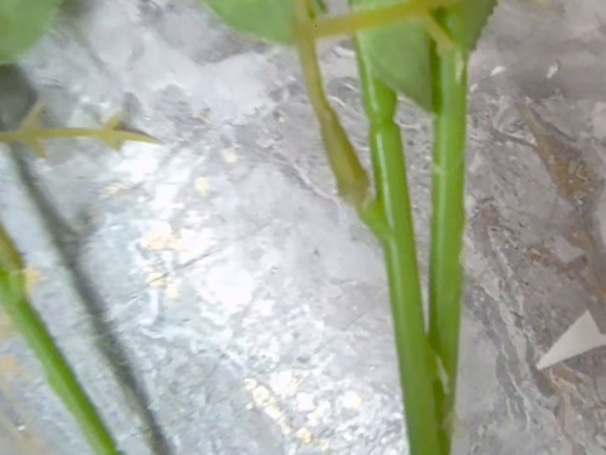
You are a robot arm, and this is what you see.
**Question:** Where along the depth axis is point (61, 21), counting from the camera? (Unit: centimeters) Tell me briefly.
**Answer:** Seen from the camera, point (61, 21) lies at a depth of 14.8 centimeters.

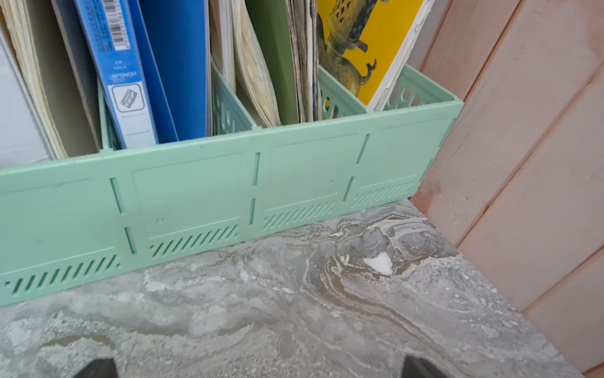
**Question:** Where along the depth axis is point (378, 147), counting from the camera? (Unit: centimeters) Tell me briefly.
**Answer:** Seen from the camera, point (378, 147) lies at a depth of 23.3 centimeters.

